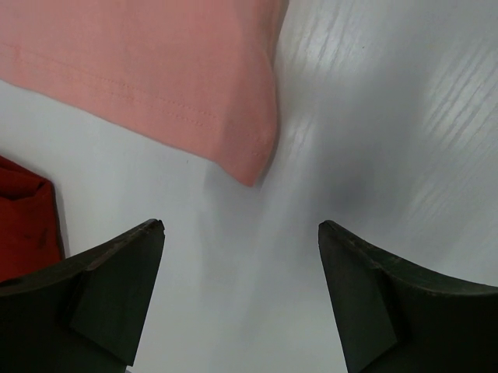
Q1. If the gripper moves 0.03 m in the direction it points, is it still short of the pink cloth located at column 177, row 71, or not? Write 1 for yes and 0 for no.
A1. 1

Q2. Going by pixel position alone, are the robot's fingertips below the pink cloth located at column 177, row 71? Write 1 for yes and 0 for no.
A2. 1

